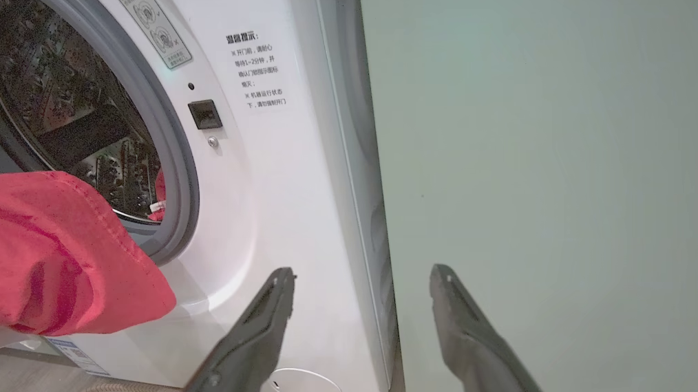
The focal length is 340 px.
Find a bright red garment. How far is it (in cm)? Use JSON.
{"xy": [36, 267], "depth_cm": 24.0}
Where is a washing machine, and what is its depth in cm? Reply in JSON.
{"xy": [171, 84], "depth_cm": 26.0}
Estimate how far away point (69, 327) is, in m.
0.265
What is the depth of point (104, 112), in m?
0.595
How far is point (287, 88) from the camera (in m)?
0.227
